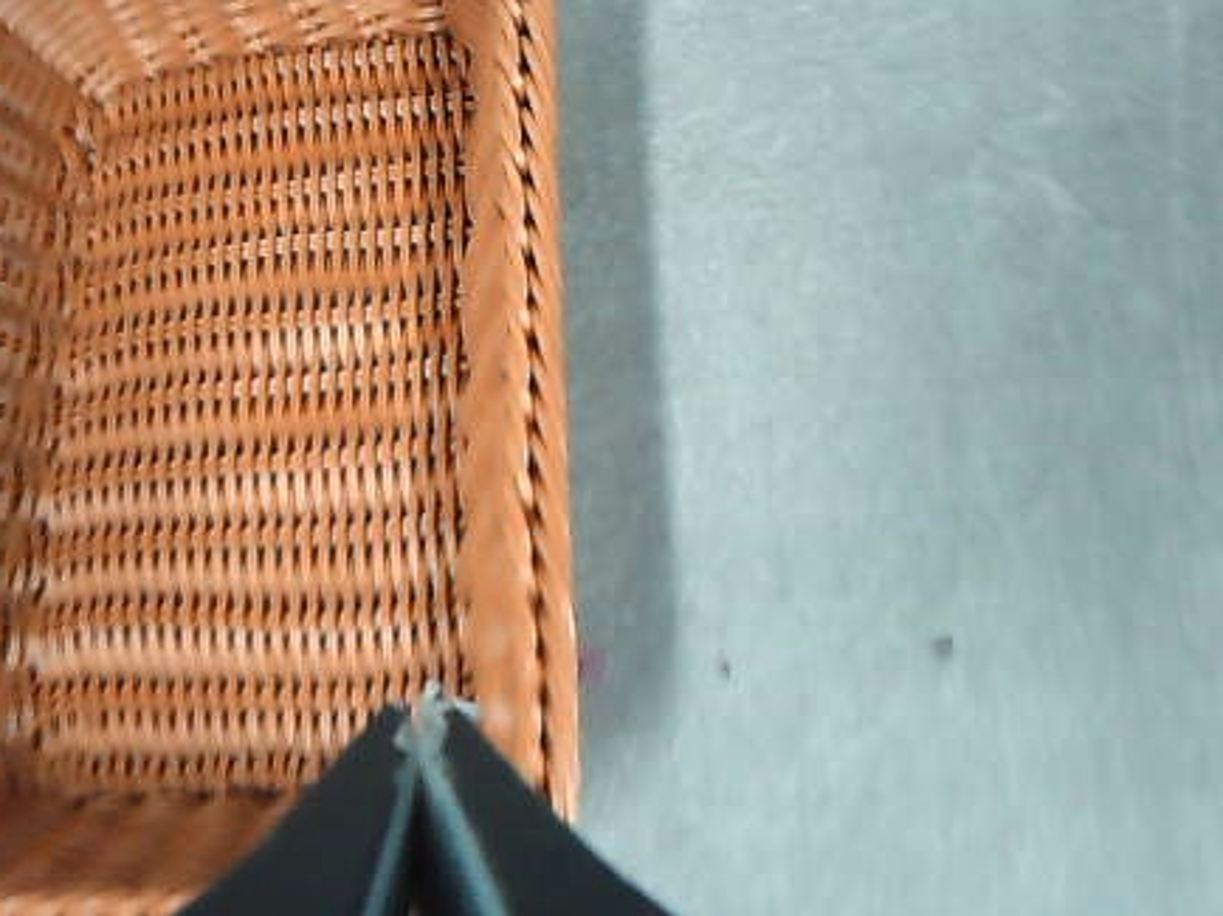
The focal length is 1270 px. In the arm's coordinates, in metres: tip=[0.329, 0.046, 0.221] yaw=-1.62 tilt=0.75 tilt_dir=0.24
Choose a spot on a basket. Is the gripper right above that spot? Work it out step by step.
Basket: pixel (201, 469)
Where the gripper would land: (638, 858)
Gap right in the picture: about -0.115 m
Gap up in the picture: about 0.106 m
Picture right, in the arm's axes = (cos(yaw), sin(yaw)) = (cos(-1.62), sin(-1.62)) = (-0.049, -0.999)
Picture up, in the arm's axes = (-sin(yaw), cos(yaw)) = (0.999, -0.049)
Move = gap right * picture right + gap up * picture up = -0.115 * (-0.049, -0.999) + 0.106 * (0.999, -0.049) = (0.112, 0.110) m
New position = tip + move = (0.329, 0.046) + (0.112, 0.110) = (0.441, 0.156) m
Distance to move = sqrt(0.112^2 + 0.110^2) = 0.157 m
Lined up (within 0.02 m)? 0.157 >= 0.02, so no
